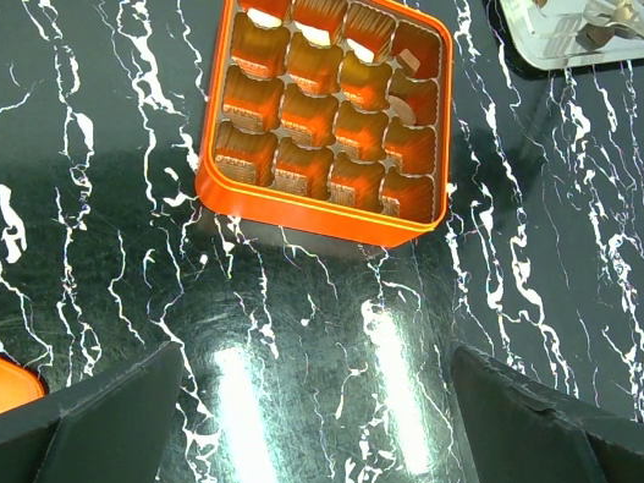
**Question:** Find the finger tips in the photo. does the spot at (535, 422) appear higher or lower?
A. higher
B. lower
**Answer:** B

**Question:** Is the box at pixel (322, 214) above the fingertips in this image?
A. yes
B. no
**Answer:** A

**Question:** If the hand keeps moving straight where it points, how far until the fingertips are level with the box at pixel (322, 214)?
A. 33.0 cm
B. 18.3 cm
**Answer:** B

